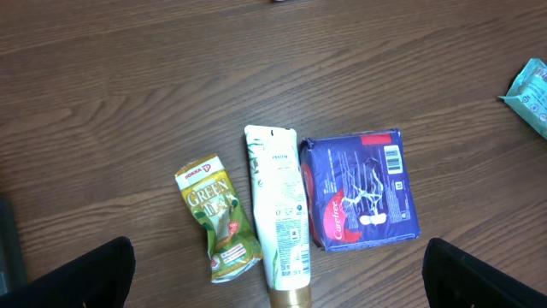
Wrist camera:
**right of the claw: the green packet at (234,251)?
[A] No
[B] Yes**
[A]

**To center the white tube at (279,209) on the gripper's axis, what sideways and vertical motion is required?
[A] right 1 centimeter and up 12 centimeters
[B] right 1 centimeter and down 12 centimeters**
[B]

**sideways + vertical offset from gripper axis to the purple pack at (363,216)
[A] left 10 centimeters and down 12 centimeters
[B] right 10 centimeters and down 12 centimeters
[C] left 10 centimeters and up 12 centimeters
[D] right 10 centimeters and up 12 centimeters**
[B]

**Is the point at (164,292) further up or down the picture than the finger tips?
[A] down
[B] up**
[A]

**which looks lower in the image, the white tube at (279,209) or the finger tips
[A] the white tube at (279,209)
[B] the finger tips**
[B]

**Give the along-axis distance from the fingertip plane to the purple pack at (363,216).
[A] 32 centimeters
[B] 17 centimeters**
[B]

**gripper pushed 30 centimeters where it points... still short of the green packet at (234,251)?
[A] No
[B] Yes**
[A]

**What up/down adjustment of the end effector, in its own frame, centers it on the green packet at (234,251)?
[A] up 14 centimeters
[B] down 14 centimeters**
[B]

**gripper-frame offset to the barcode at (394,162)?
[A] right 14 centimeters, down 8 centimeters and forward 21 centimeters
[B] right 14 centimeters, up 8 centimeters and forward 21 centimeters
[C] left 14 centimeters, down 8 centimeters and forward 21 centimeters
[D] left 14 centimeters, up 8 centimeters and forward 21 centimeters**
[A]

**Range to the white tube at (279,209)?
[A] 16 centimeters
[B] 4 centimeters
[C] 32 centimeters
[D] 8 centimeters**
[C]

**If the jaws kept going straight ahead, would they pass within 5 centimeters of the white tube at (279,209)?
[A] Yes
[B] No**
[B]

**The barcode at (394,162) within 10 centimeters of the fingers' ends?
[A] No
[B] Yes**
[A]

